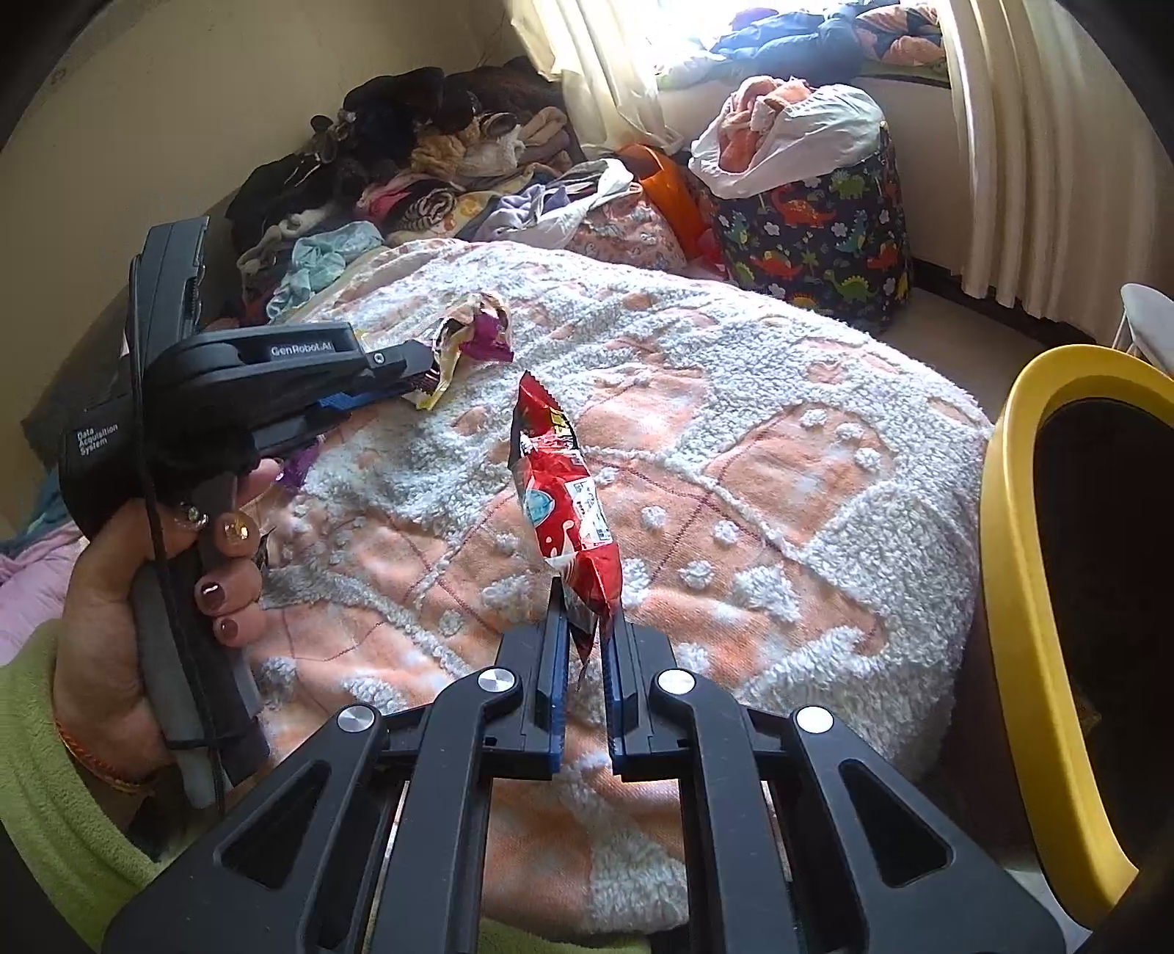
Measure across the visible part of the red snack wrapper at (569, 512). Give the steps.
Actual size ≈ 2.0 cm
Endpoints: (533, 527), (598, 501)
Size in pixels = √((598 − 533)² + (527 − 501)²) = 70 px
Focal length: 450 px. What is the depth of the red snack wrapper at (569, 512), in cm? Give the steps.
Depth = focal length × actual size ÷ size in pixels = 450 × 2.0 ÷ 70 = 12.9 cm
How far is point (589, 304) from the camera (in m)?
0.280
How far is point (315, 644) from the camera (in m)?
0.165
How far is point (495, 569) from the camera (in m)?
0.169
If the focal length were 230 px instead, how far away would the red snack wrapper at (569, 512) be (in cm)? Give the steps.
Depth = focal length × actual size ÷ size in pixels = 230 × 2.0 ÷ 70 = 6.6 cm
